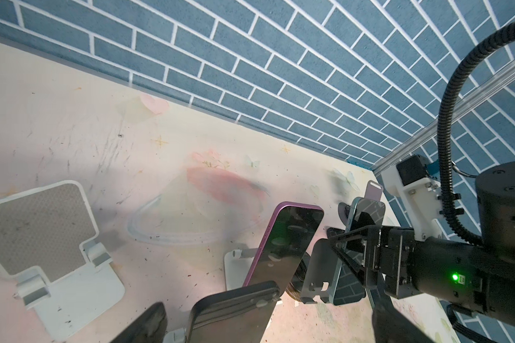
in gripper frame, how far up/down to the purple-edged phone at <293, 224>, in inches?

Down: 2.4 inches.

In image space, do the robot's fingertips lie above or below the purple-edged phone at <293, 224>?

Below.

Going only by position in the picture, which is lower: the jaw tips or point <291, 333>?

Point <291, 333>.

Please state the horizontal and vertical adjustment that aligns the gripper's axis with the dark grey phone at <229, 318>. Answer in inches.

Left: 1.1 inches, down: 2.4 inches.

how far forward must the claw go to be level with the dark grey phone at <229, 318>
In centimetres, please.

3.3 centimetres.

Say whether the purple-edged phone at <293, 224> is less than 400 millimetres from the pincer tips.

Yes.

